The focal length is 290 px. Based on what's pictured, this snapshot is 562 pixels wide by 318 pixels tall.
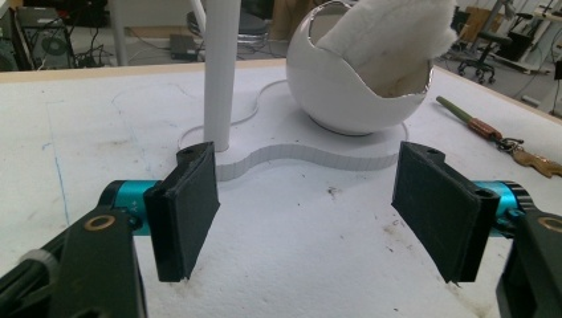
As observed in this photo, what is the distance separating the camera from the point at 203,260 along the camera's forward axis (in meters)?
0.165

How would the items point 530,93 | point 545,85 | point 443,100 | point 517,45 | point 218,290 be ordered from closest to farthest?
point 218,290, point 443,100, point 530,93, point 545,85, point 517,45

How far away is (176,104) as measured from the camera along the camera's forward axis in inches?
11.76

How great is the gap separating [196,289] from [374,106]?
0.184 metres

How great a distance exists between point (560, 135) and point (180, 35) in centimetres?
233.2

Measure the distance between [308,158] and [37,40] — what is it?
1479 mm

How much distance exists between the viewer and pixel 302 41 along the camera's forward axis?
242mm

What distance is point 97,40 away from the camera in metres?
1.854

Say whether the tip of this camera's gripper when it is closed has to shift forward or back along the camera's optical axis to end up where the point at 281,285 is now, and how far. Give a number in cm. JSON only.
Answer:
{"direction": "forward", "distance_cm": 4.8}

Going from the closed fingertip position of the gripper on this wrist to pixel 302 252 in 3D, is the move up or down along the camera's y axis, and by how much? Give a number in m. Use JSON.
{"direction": "down", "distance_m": 0.052}

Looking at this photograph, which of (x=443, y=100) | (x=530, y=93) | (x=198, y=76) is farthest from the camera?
(x=530, y=93)

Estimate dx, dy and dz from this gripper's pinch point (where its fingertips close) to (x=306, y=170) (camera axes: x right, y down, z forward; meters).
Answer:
(0.013, 0.002, 0.137)

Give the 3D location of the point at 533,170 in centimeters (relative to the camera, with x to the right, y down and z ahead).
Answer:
(29.0, 1.3, 32.7)

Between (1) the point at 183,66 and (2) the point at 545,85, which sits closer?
(1) the point at 183,66

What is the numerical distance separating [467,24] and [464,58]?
45.9cm

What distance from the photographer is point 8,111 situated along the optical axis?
0.240 metres

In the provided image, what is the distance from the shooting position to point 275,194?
0.219 meters

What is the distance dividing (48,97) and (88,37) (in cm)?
206.7

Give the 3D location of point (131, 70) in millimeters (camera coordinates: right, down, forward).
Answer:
(-179, -106, 344)

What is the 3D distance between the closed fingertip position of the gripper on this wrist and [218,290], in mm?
85

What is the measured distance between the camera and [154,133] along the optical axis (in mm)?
252

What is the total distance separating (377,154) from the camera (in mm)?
268

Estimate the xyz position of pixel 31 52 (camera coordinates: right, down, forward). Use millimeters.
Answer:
(-1054, -451, 1204)

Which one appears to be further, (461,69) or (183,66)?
(461,69)

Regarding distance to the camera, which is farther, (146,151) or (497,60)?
(497,60)

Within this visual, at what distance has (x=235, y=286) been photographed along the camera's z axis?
0.511 ft

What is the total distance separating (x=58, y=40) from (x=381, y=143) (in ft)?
4.876
